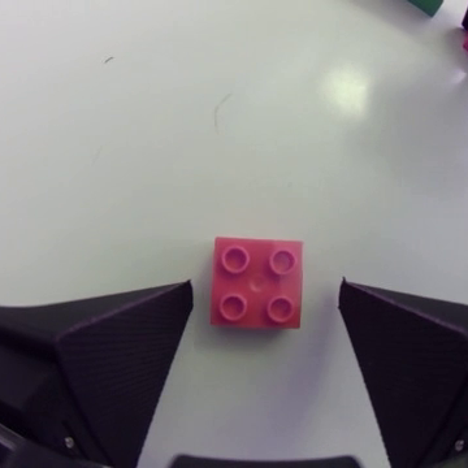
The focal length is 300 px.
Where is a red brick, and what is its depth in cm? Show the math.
Position in the image: (256, 284)
Edges: (212, 281), (300, 285)
Span in the image = √((300 − 212)² + (285 − 281)²) = 88 px
Physical span ≈ 3.0 cm
Depth = focal length × physical span ÷ span in the image = 300 × 3.0 ÷ 88 = 10.2 cm
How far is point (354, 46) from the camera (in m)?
0.147
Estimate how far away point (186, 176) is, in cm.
12.5
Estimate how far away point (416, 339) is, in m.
0.063
